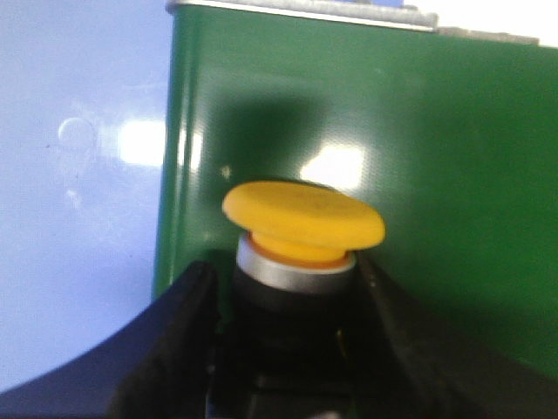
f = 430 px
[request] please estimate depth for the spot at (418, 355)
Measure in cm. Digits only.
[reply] 7
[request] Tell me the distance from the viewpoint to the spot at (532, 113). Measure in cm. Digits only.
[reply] 13
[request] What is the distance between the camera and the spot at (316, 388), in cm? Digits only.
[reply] 10
